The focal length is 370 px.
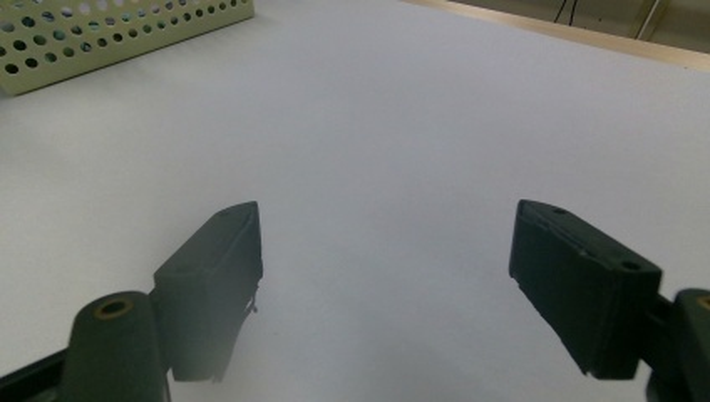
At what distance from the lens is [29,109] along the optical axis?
1.015 ft

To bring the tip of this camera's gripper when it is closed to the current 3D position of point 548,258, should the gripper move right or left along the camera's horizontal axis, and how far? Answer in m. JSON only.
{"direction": "right", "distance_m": 0.035}

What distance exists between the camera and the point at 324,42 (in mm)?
388

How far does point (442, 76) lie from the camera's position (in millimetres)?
324

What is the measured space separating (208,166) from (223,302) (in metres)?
0.193

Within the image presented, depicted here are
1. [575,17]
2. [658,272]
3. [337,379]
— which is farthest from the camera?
[575,17]

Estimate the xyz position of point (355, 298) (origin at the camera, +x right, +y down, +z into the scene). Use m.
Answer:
(0.001, 0.046, 0.171)

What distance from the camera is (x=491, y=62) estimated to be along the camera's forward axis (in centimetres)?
33.9

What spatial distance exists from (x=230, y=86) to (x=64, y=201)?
16.0 cm

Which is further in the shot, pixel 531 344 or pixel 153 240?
pixel 153 240

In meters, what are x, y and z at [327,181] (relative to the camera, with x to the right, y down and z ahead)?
(-0.017, -0.012, 0.231)

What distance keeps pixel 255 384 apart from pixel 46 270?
13.4 cm

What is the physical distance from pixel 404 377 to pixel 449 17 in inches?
16.18

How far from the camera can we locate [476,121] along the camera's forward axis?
273 millimetres

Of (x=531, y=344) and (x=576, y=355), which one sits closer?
(x=576, y=355)

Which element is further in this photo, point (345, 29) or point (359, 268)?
point (345, 29)

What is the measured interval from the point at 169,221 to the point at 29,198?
102 millimetres

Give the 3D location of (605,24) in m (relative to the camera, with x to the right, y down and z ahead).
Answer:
(0.829, -0.581, 1.192)

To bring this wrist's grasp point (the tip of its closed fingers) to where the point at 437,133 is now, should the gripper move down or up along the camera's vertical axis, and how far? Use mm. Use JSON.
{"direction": "up", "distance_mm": 55}

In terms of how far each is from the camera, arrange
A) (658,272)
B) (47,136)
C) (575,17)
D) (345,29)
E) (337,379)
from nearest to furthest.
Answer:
(658,272) → (337,379) → (47,136) → (345,29) → (575,17)

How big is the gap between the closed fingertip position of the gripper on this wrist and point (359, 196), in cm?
10.8

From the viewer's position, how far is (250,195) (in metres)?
0.225

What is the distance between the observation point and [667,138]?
0.251 meters

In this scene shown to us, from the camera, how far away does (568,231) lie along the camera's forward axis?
0.078 m

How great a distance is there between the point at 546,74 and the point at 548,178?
14.4 centimetres

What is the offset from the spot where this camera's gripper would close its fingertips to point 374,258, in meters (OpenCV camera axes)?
(0.001, 0.024, 0.075)

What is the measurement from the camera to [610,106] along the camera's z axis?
0.281 metres
